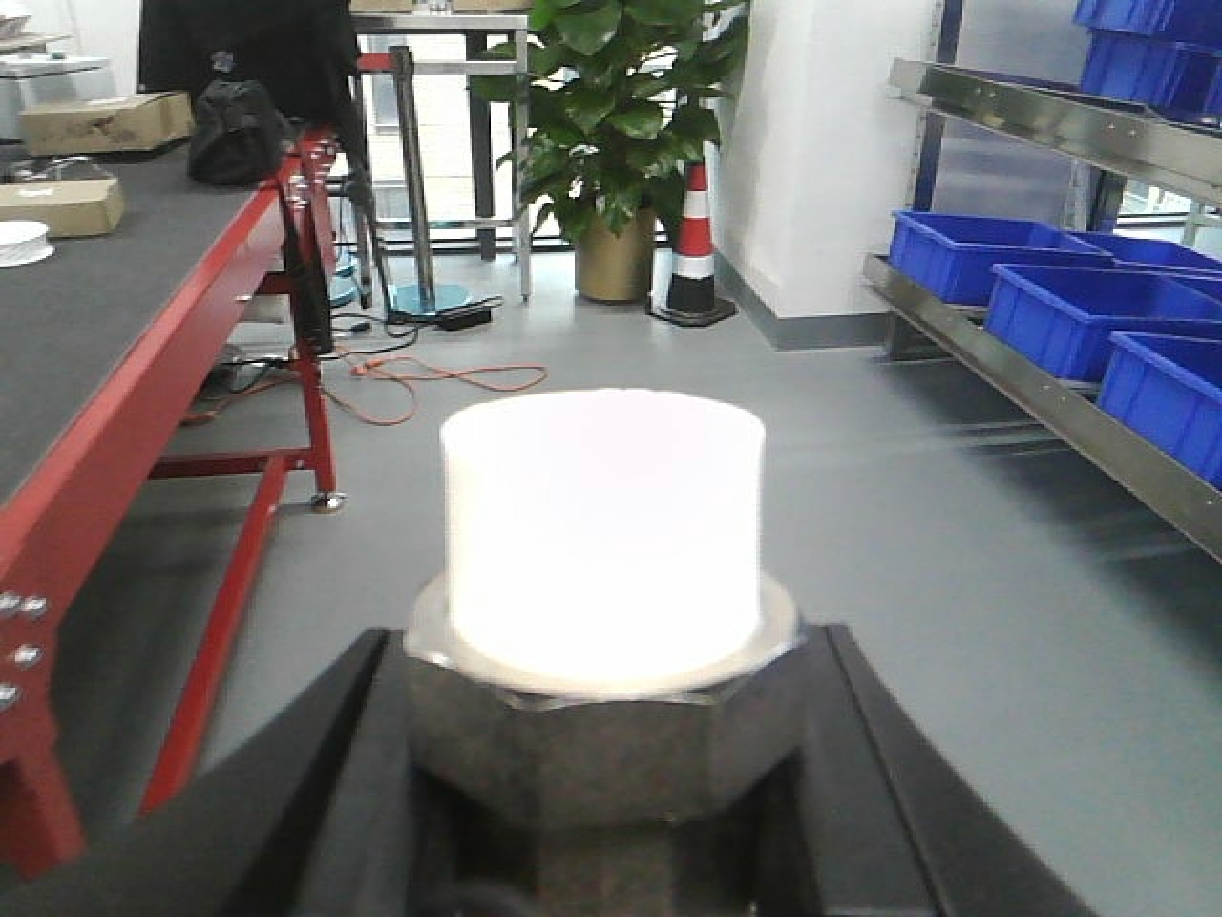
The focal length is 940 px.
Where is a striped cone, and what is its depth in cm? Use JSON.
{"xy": [692, 239], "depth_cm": 301.4}
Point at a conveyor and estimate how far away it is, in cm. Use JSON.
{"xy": [96, 325], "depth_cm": 107.8}
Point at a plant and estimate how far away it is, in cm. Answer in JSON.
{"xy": [611, 115], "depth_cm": 283.6}
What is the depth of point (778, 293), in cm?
283.3
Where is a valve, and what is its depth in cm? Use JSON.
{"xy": [602, 575], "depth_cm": 9.1}
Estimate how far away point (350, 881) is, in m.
0.08
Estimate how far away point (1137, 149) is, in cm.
172.4
